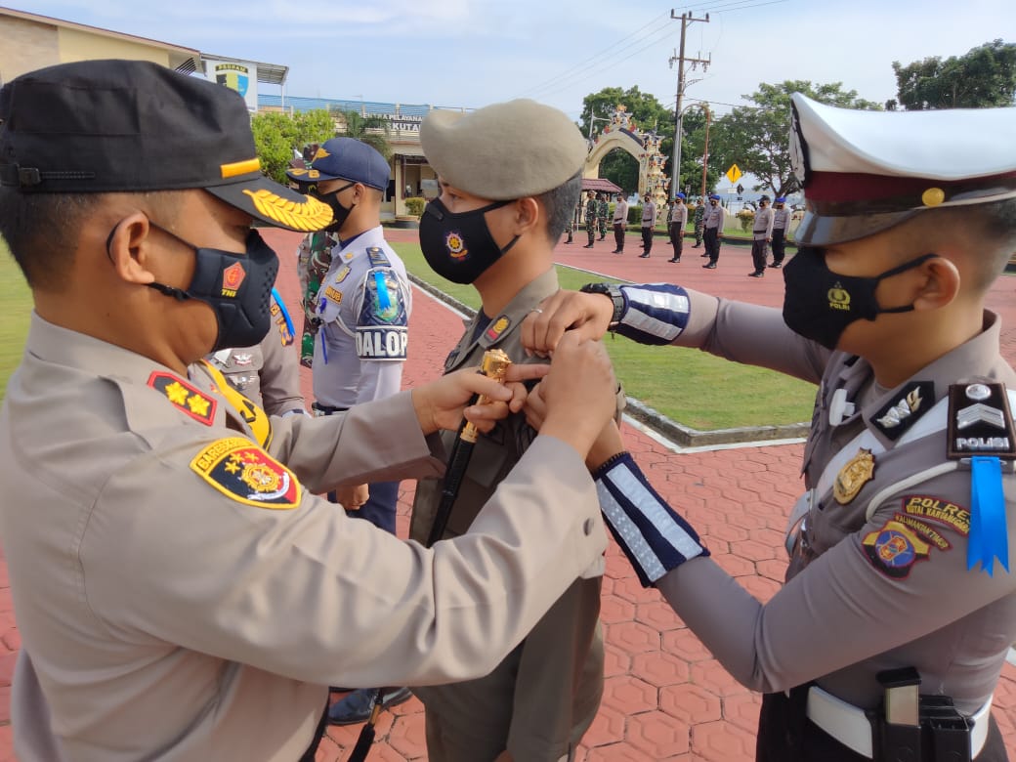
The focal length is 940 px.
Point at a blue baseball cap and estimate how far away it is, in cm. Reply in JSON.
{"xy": [346, 164], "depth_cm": 241.2}
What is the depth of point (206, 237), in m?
1.180
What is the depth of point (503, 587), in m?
1.103
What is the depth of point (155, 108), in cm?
111.3
